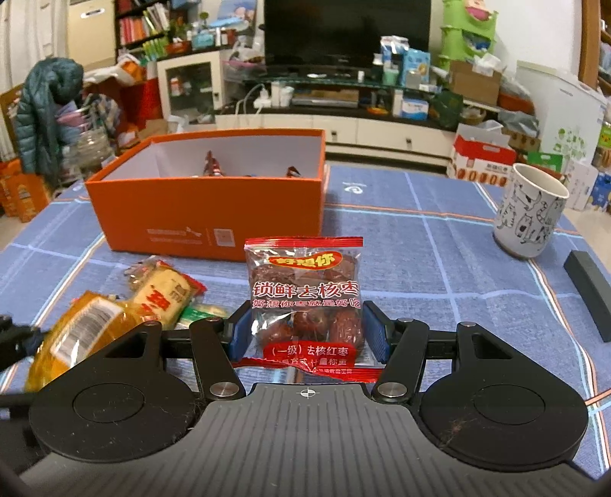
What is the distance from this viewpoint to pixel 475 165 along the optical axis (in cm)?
121.1

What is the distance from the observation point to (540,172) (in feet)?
0.982

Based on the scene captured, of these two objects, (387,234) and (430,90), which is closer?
(387,234)

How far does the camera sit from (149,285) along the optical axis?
21.4cm

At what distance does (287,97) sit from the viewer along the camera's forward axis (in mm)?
1380

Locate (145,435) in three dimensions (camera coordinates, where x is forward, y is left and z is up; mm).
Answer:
(39, 32, -38)

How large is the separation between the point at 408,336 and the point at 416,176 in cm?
46.4

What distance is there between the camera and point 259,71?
1446 millimetres

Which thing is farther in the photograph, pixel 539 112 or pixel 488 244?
pixel 539 112

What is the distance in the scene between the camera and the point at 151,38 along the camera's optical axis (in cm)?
139.9

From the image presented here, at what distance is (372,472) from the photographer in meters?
0.036

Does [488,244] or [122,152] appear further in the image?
[122,152]

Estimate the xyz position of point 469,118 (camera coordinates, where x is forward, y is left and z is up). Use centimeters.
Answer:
(126.1, -84.5, 65.5)

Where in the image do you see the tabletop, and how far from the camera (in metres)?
(439, 268), 0.298 metres

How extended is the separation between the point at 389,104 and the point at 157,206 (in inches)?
56.16

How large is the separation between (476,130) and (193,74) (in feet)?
5.411

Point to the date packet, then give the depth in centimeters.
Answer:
(305, 301), 12.5 centimeters

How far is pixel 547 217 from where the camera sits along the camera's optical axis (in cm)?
25.6

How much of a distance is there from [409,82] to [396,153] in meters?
0.391
